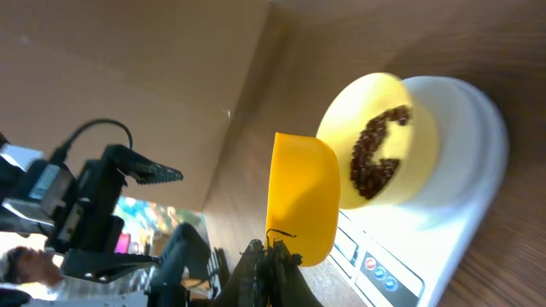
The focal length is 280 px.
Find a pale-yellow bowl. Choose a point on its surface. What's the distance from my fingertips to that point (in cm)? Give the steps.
Where the fingertips would meet: at (270, 254), depth ≈ 9.5 cm
Pale-yellow bowl: at (376, 93), depth ≈ 25.3 cm
Ahead = object depth − fingertip depth = 25.3 − 9.5 = 15.8 cm
Right of the fingertips ≈ 9.7 cm
Down from the fingertips ≈ -8.9 cm
Total distance = √(ahead² + right² + down²) = √(15.8² + 9.7² + (-8.9)²) = 20.6 cm
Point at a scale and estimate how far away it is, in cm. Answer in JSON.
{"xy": [403, 242], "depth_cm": 23.9}
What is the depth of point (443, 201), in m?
0.207
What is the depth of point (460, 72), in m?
0.258
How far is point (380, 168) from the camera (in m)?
0.255
